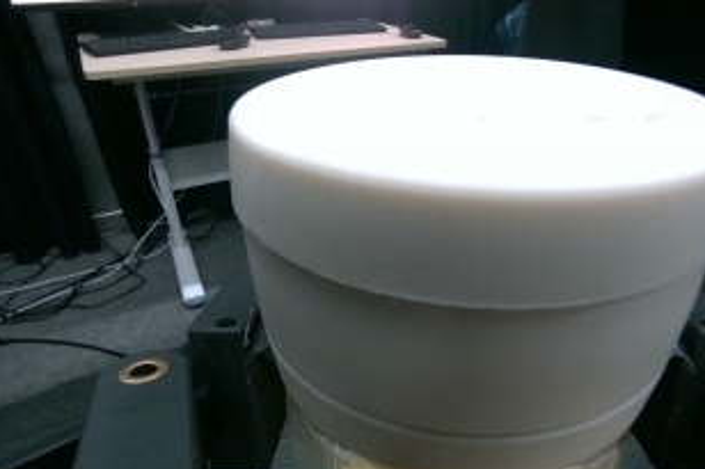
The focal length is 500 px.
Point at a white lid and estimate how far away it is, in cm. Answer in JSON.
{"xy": [488, 161], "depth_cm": 5.2}
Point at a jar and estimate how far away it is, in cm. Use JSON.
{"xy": [490, 264], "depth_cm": 5.0}
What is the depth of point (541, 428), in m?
0.06
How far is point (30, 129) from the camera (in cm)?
167.6
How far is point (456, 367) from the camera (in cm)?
5.7
